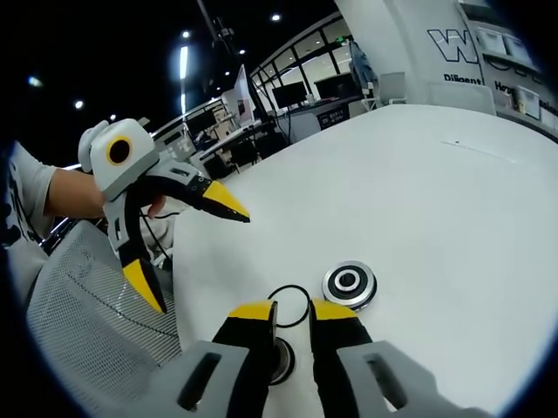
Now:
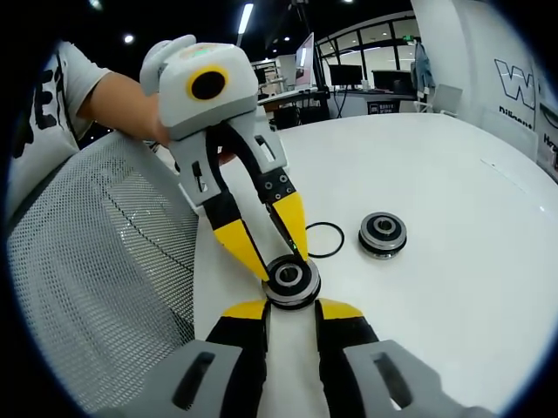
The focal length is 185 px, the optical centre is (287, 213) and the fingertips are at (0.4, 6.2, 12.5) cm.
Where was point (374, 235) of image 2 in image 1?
[338, 294]
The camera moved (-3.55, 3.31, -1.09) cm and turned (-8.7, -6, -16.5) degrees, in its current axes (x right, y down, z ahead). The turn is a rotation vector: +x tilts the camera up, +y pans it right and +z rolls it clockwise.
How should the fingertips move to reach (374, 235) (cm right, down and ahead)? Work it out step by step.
Match in image 1: (338, 294)
Lens distortion: too large to triangulate
Estimated depth ≈ 13.9 cm
Right of the camera ≈ 7.1 cm
Down from the camera ≈ 1.8 cm
From the fingertips = (right, down, depth) - fingertips = (7.1, 1.8, 13.9) - (0.4, 6.2, 12.5) = (6.7, -4.4, 1.4) cm
Is that point where the fingertips would close? no
